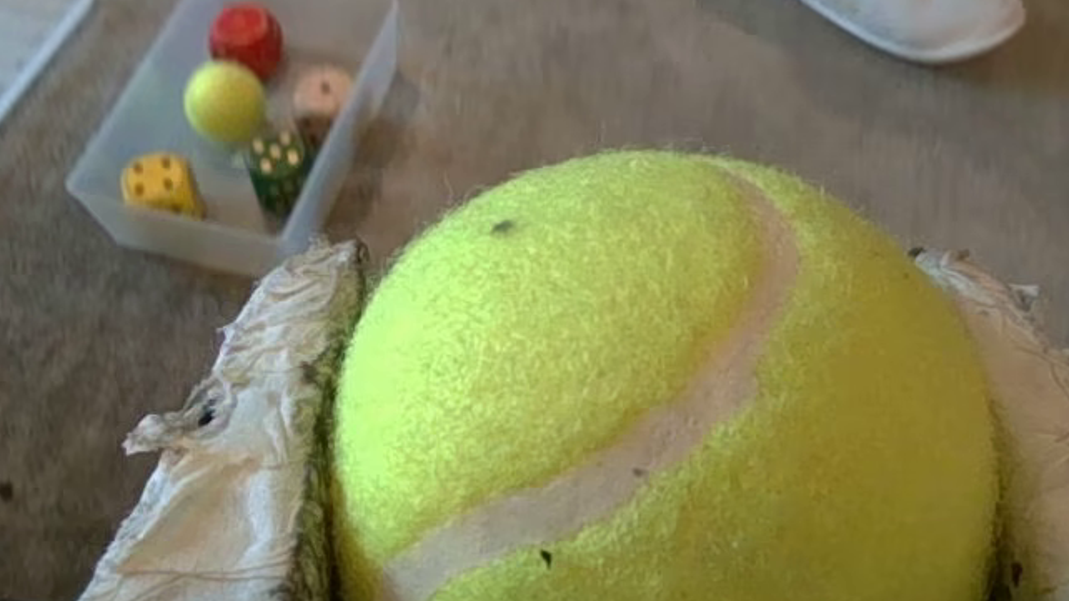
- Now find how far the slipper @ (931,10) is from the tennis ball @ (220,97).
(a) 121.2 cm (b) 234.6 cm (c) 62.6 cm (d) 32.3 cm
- c
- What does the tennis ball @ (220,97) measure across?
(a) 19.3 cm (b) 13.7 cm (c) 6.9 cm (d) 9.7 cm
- c
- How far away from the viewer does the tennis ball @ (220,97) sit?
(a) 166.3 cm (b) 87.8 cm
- b
